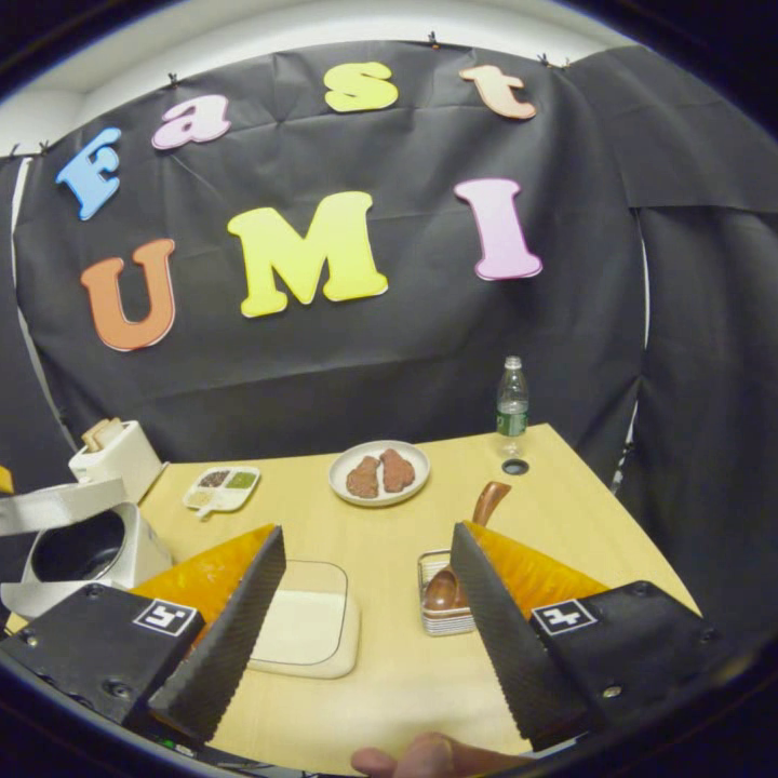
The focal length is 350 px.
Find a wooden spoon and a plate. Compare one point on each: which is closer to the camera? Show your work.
Wooden spoon: at (442, 598), depth ≈ 30.5 cm
Plate: at (370, 450), depth ≈ 76.3 cm
Compare the depths: 30.5 < 76.3
Closer to the camera: wooden spoon
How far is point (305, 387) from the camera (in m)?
0.856
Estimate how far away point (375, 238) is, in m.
0.762
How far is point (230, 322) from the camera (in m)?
0.803
